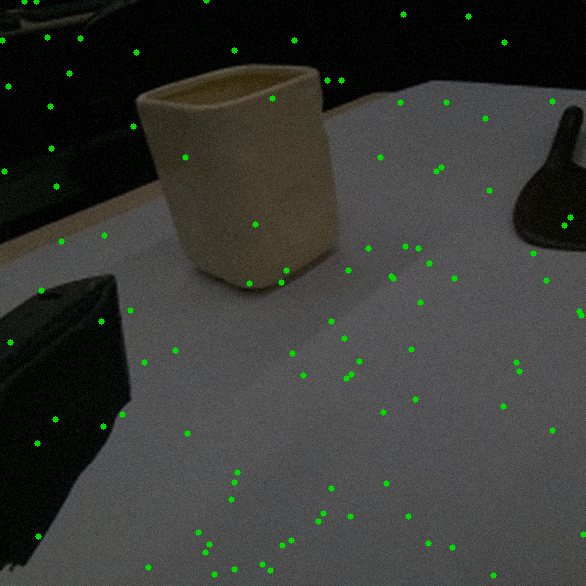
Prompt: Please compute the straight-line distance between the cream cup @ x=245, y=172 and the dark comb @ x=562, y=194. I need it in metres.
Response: 0.219

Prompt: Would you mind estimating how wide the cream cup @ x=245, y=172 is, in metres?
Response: 0.099

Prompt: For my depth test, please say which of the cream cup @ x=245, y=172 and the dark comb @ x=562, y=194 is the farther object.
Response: dark comb

